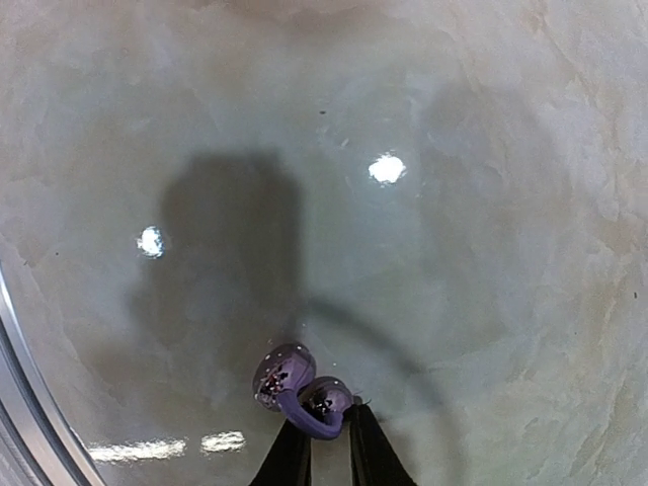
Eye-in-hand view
The camera's distance to point x=87, y=200 comes out to 8.5 cm.
The camera is separated from point x=535, y=135 by 8.8 cm.
In camera coordinates, point x=96, y=28 has a depth of 7.9 cm.
Relative to the camera, point x=404, y=195 sits at a depth of 8.9 cm.
The z-distance from the camera to point x=76, y=332 is 8.9 cm.
Looking through the camera, point x=426, y=105 is about 8.6 cm away.
Point x=343, y=366 lies at roughly 9.3 cm from the camera.
